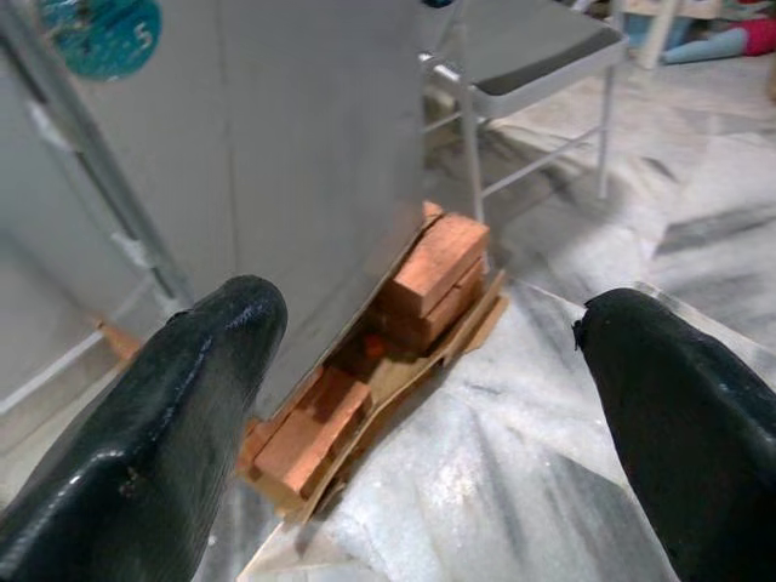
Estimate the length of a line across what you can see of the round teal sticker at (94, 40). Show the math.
Real size ≈ 6.3 cm
Edge pixels: (50, 40), (159, 40)
Apparent size = 159 - 50 = 109 px
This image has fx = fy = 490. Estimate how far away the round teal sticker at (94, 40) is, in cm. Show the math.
Distance = focal length × real size / apparent size = 490 × 6.3 / 109 = 28.3 cm
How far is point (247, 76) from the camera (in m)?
0.391
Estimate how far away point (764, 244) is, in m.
1.045
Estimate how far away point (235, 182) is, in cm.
42.4
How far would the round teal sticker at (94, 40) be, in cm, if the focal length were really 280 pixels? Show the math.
Distance = focal length × real size / apparent size = 280 × 6.3 / 109 = 16.2 cm
